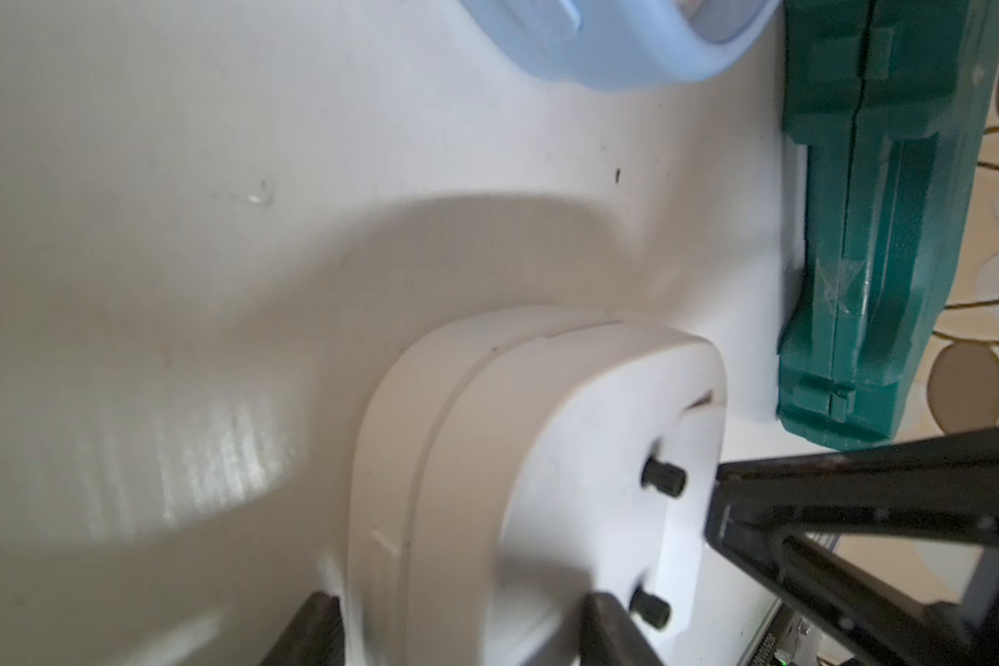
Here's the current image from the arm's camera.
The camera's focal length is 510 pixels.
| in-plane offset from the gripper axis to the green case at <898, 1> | 0.153m right, 0.106m up |
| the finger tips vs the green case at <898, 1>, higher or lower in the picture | lower |
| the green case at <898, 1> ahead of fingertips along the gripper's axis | 0.145m |
